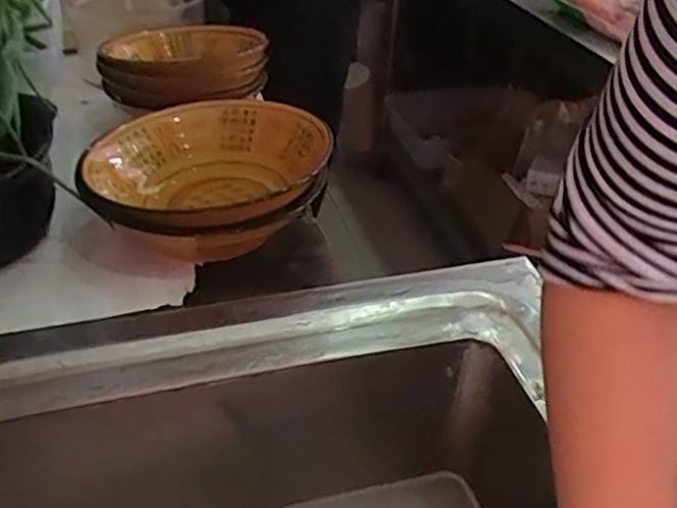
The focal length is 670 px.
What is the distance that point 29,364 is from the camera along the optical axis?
0.461 metres

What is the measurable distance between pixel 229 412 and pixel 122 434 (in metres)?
0.075

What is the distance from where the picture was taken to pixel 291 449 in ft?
1.755

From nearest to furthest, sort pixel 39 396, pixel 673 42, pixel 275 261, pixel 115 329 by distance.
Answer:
1. pixel 673 42
2. pixel 39 396
3. pixel 115 329
4. pixel 275 261

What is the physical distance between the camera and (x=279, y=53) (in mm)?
1016

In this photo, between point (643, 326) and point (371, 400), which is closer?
point (643, 326)

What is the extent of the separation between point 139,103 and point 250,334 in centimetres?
29.6

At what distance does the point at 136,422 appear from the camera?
466 mm

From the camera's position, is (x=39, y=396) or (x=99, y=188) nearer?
(x=39, y=396)

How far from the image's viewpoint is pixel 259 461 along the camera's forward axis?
1.749ft

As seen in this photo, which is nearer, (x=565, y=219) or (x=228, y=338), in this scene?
(x=565, y=219)

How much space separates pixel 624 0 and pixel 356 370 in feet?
2.648

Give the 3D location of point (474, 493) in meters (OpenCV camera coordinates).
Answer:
(0.114, 0.201, 0.567)

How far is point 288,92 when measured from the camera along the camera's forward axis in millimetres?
1143

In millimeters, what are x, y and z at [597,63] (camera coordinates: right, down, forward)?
(567, -415, 1471)

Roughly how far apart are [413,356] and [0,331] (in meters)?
0.300

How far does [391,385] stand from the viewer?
51.7 cm

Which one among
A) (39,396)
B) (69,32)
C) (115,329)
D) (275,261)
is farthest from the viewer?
(69,32)

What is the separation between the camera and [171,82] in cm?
64.0

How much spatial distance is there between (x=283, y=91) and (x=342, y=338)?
72.3 cm

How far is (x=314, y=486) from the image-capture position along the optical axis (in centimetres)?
57.3

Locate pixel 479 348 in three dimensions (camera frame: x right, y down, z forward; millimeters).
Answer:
(107, 71, 510)

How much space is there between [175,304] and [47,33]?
365 mm
